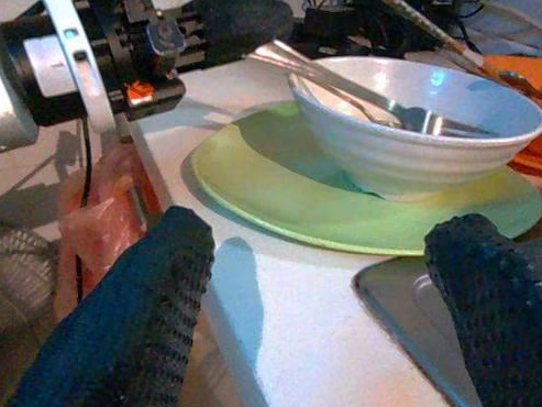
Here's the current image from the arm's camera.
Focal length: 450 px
distance between the plate at (277,186) and the spot at pixel (526,90) (inches): 8.3
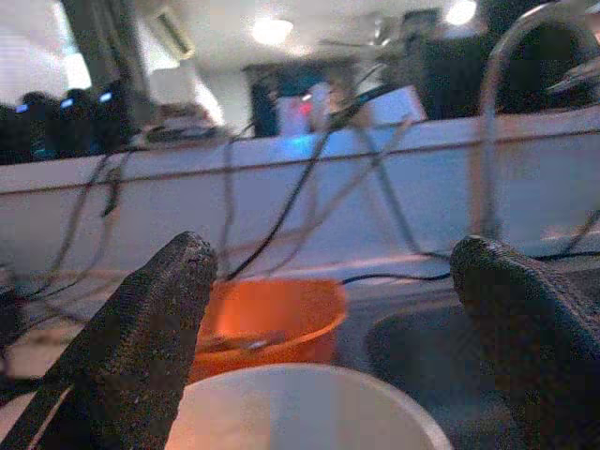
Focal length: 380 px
distance between the spot at pixel (261,319) and the orange bowl at (267,319) (inches): 0.3
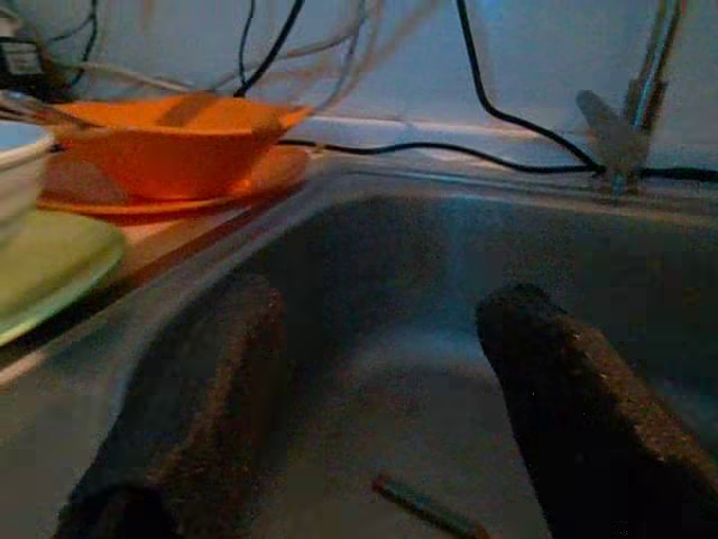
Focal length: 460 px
distance between the orange plate at (169,191) and the spot at pixel (219,358) (inches): 10.3
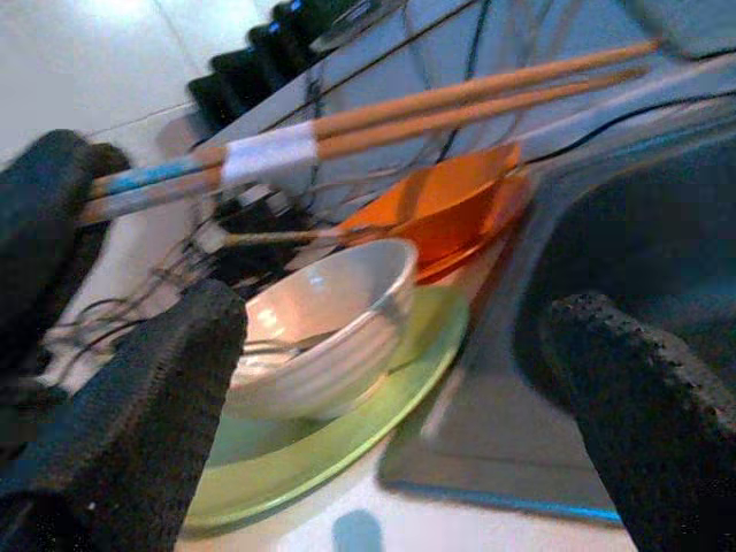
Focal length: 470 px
distance between the bowl at (323,315) and the chopsticks at (378,109) (inches): 8.5
